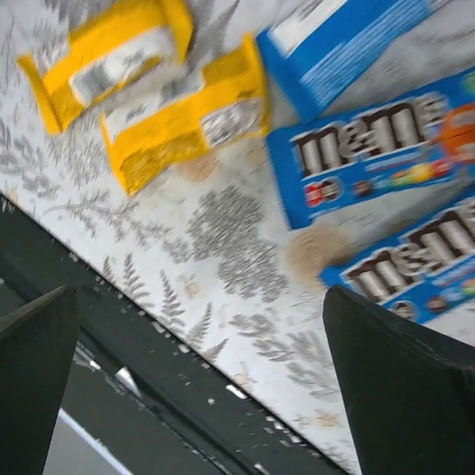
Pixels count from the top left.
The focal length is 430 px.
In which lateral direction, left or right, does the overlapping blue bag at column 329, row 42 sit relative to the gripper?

right

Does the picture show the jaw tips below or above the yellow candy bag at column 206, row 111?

below

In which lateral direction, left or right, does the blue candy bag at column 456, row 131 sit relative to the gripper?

right

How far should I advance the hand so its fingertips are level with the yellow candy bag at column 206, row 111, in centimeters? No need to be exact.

15

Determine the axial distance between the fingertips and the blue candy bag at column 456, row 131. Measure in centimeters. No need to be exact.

10

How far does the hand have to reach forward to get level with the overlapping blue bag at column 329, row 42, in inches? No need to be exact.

6

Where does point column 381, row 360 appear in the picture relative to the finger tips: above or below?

below

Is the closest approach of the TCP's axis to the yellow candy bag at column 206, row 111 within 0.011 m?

nope

